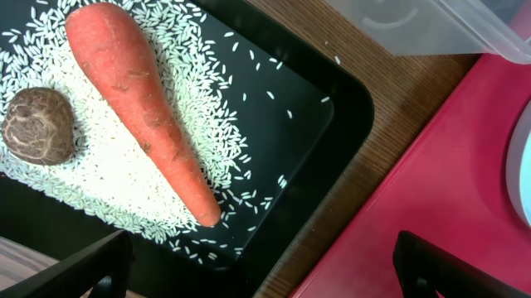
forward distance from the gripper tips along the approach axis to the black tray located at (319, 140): 11.0 cm
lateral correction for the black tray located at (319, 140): Right
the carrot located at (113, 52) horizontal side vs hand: Left
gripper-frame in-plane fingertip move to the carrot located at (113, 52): 7.8 cm left, then 5.7 cm up
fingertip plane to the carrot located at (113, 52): 7.4 cm
